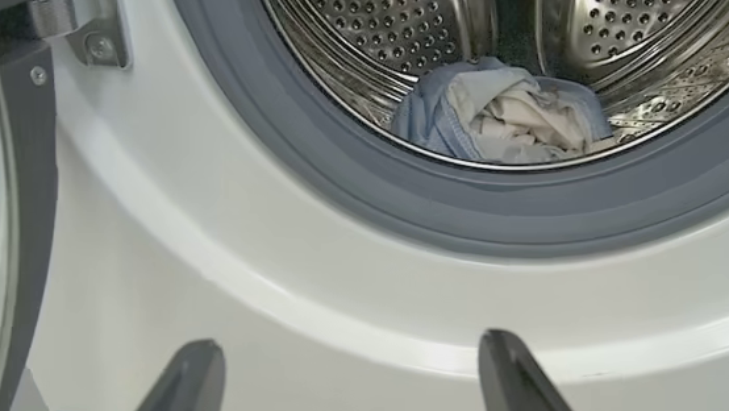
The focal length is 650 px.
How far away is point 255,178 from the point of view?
13.30 inches

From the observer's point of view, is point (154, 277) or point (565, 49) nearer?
point (154, 277)

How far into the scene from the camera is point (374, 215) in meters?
0.342

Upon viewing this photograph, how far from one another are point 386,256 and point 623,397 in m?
0.165

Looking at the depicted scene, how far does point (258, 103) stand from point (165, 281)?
11.8 centimetres

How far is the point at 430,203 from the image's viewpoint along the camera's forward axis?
339 millimetres

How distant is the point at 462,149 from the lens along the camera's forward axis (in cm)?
44.8

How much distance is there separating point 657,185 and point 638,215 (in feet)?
0.057

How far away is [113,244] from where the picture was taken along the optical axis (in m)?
0.347

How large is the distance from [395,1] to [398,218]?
0.363 meters

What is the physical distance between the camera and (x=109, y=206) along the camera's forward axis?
335 mm

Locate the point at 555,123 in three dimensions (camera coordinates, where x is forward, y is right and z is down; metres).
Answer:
(0.469, 0.138, -0.059)

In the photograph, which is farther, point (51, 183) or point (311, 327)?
point (311, 327)

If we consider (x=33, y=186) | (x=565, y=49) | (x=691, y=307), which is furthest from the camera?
(x=565, y=49)

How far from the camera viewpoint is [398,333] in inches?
15.00

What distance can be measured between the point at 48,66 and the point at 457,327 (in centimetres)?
25.2

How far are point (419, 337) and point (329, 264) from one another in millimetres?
72

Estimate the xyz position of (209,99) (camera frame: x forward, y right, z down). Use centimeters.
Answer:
(31.5, -7.5, -5.1)

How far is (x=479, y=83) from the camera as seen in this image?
46.7cm

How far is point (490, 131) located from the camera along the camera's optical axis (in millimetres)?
460

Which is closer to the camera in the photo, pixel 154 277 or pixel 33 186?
pixel 33 186

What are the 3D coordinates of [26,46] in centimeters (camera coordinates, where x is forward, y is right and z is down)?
(25.0, -13.0, -6.1)

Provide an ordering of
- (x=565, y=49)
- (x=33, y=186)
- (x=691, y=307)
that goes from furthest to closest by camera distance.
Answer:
(x=565, y=49) > (x=691, y=307) > (x=33, y=186)
